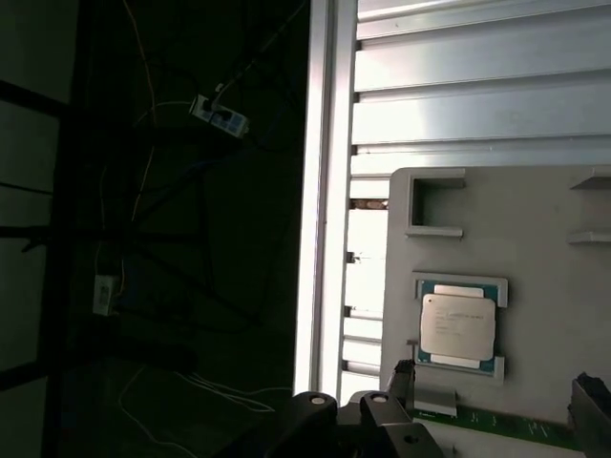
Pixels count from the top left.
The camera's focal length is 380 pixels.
Q1. How far off is the flat grey fixture plate at 545,239 from the small square silver-topped cpu at 457,326? Answer in cm. Format: JSON
A1. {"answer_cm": 7}

Q2. Which object, pixel 246,188 or the flat grey fixture plate at 545,239, has more distance to the camera? Format: JSON
A2. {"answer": "pixel 246,188"}

Q3. Range to the small square silver-topped cpu at 457,326? Answer in cm. Format: JSON
A3. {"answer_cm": 24}

Q4. Depth to pixel 525,31, please. Answer in cm. Format: JSON
A4. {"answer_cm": 23}

Q5. how much further is pixel 102,281 than pixel 339,396 from the cam
Answer in cm. Format: JSON
A5. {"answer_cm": 141}

Q6. How far away from the viewer does pixel 367,270 sit? Answer in cm. Format: JSON
A6. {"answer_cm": 28}

Q7. I'd like the distance from the camera to pixel 448,180. Answer in cm. Format: JSON
A7. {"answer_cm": 24}

Q8. Work out how far pixel 281,166 is from the camera's viewpoint. Answer in cm. Format: JSON
A8. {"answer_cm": 130}

